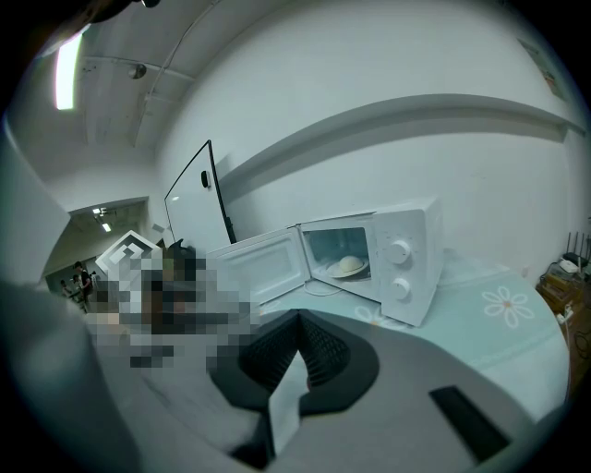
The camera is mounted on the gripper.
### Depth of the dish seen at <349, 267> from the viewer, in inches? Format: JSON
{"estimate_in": 18.4}

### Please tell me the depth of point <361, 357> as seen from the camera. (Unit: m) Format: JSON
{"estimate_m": 0.049}

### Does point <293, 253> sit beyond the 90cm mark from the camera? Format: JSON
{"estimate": false}

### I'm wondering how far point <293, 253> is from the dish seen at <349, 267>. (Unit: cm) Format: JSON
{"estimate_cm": 22.4}

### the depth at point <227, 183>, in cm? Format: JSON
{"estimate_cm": 112.6}

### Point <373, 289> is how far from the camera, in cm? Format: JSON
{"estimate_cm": 34.3}

